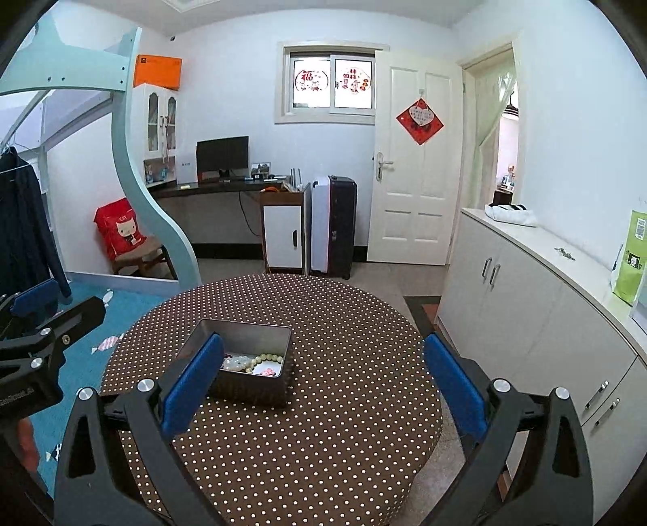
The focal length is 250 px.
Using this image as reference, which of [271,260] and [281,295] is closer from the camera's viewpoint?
[281,295]

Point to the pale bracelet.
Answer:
(266, 357)

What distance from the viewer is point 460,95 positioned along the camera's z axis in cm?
164.9

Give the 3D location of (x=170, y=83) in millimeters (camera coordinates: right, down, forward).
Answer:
(-1411, -1660, 1515)

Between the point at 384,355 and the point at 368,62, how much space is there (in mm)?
2523

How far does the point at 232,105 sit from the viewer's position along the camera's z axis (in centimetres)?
185.7

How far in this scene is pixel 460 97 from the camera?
1658mm

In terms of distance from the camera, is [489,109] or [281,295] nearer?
[281,295]

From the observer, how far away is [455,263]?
126.8 centimetres

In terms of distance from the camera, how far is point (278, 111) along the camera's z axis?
6.268 feet

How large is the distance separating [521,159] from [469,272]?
875 millimetres

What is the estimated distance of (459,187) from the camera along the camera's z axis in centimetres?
203.4

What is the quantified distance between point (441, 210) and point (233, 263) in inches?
81.66

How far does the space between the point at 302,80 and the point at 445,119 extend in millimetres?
1380

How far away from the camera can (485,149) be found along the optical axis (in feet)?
6.176

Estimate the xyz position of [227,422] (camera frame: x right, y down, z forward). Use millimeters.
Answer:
(-123, 204, 257)

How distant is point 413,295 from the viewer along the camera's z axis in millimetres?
1878

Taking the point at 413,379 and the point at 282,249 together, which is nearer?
the point at 413,379

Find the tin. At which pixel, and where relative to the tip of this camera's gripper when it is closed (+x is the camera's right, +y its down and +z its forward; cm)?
(251,390), offset (-9.0, 12.1, 14.3)
